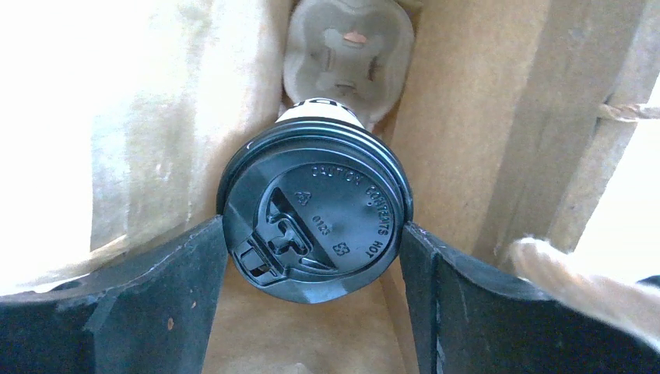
Comparing how far the spot at pixel x=489, y=325 and the spot at pixel x=391, y=238 are from the camera, the farther is the spot at pixel x=391, y=238.
When the spot at pixel x=468, y=340 and the spot at pixel x=368, y=226 are compared by distance to the camera, the closer is the spot at pixel x=468, y=340.
The distance from the camera to the spot at pixel x=155, y=321 is 3.4 inches.
The camera's distance to the spot at pixel x=286, y=158 comes out to 5.0 inches.
The spot at pixel x=306, y=280 lies at roughly 5.8 inches from the camera.
The estimated distance from the spot at pixel x=155, y=321 to the spot at pixel x=368, y=226 is 3.2 inches.
The distance separating the spot at pixel x=468, y=340 and the spot at pixel x=391, y=238 is roughly 2.6 inches.
